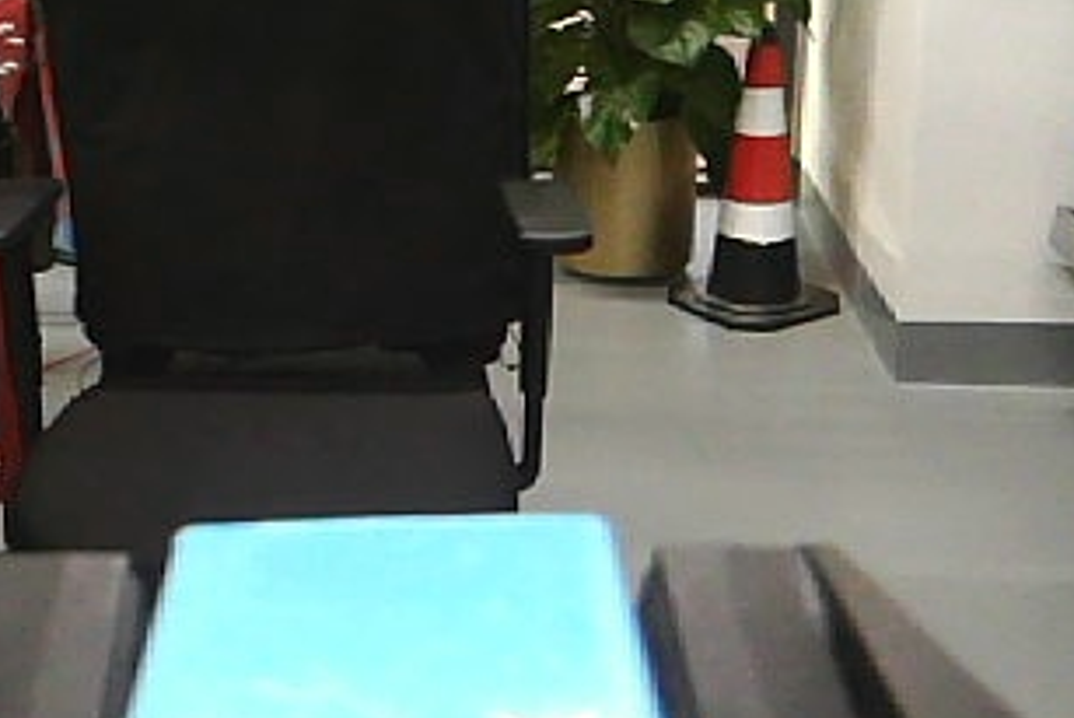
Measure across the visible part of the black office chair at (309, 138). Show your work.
Physical span ≈ 50.7 cm
Edges: (62, 122), (526, 153)
Apparent span = √((526 - 62)² + (153 - 122)²) = 465 px
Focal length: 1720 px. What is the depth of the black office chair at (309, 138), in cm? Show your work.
Distance = focal length · physical span / apparent span = 1720 · 50.7 / 465 = 187.5 cm
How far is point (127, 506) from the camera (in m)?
1.616
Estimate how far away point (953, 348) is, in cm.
282.9
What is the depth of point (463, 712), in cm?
8.8
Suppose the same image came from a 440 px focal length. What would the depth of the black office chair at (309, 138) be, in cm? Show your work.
Distance = focal length · physical span / apparent span = 440 · 50.7 / 465 = 48.0 cm
